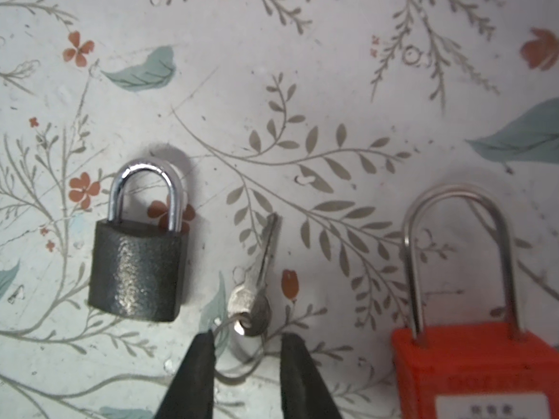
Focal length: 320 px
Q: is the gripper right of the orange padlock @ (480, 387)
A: No
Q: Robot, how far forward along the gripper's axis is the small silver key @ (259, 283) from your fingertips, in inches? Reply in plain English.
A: In the pointing direction, the distance still to close between the jaws and the small silver key @ (259, 283) is 0.9 in.
